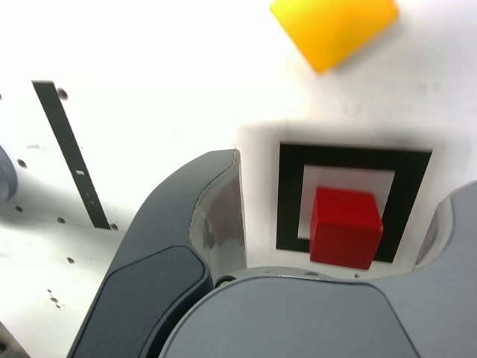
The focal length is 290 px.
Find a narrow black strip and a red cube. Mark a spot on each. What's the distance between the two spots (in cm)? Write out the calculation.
Narrow black strip: at (71, 153), depth ≈ 25.3 cm
Red cube: at (344, 228), depth ≈ 18.2 cm
Offset across the image ≈ 22.0 cm
Depth offset = 25.3 - 18.2 = 7.1 cm
Total distance = √(offset across the image² + depth offset²) = √(22.0² + 7.1²) = 23.1 cm
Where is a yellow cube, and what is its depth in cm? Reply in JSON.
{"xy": [334, 26], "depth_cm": 12.5}
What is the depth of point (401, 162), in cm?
19.4
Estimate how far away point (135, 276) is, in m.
0.07
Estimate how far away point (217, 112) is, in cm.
20.3
